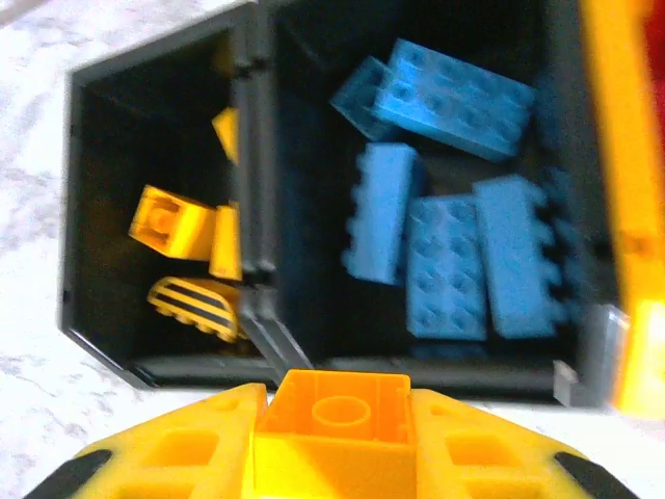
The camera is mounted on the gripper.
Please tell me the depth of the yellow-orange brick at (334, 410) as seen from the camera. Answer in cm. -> Depth: 7.7 cm.
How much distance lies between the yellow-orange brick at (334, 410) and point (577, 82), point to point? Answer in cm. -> Roughly 11.8 cm in a straight line.
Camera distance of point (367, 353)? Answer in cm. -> Point (367, 353) sits about 18.4 cm away.
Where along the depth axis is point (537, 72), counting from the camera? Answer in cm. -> Close to 16.4 cm.
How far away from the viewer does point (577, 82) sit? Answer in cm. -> Looks like 12.2 cm.
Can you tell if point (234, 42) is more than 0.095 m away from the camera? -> yes
